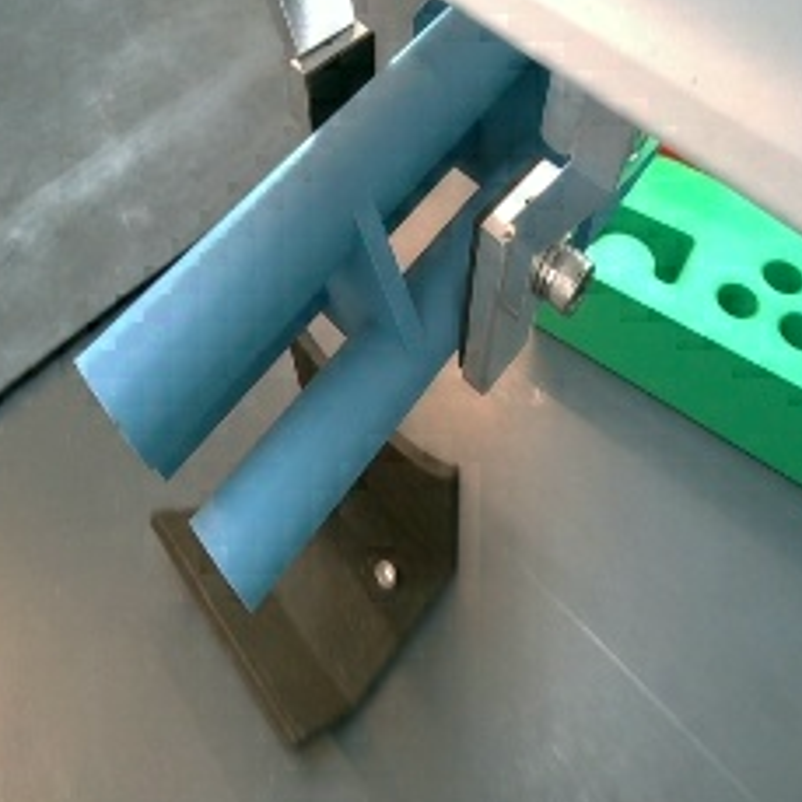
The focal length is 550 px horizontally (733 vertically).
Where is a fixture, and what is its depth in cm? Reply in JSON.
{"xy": [327, 604], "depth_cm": 28.1}
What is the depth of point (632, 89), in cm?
6.7
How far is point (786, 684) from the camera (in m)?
0.250
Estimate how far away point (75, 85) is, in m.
0.408
